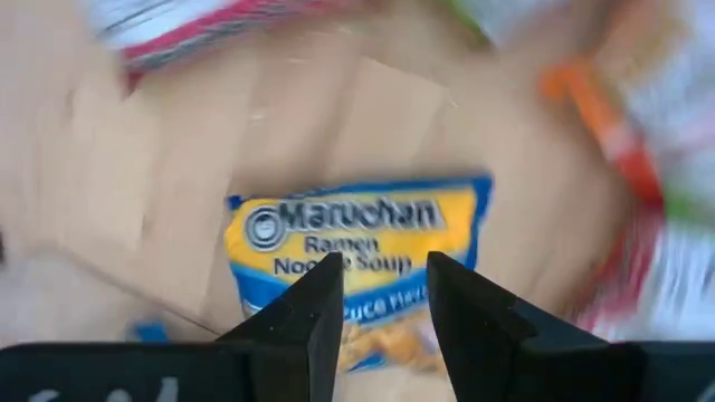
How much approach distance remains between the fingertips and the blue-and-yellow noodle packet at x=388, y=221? 2.6 in.
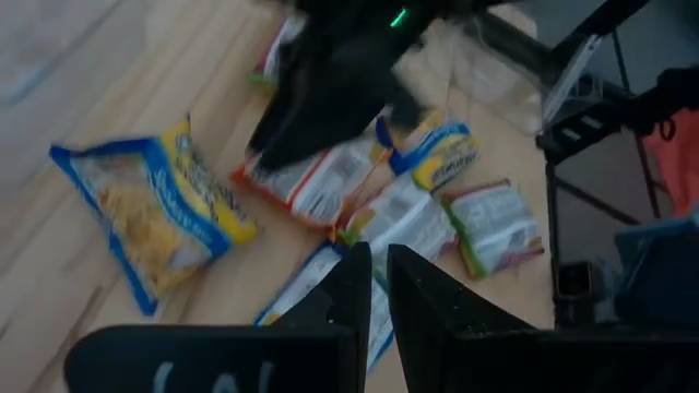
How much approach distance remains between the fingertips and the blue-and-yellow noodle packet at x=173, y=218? 6.6 in.
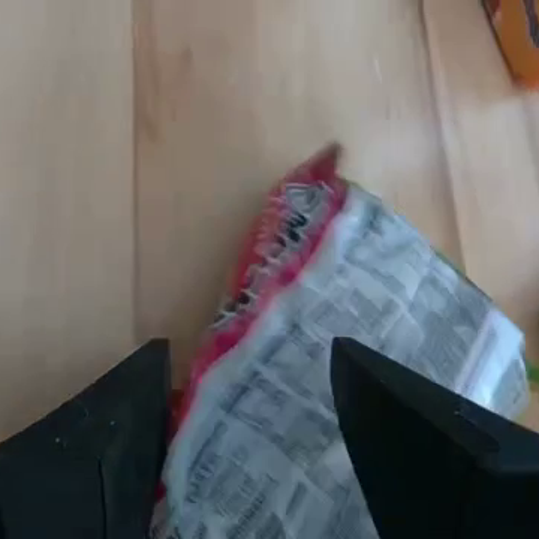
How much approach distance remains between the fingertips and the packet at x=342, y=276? 0.7 in.
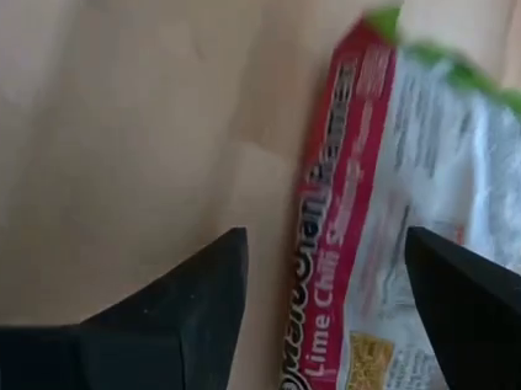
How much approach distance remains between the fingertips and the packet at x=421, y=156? 0.5 in.
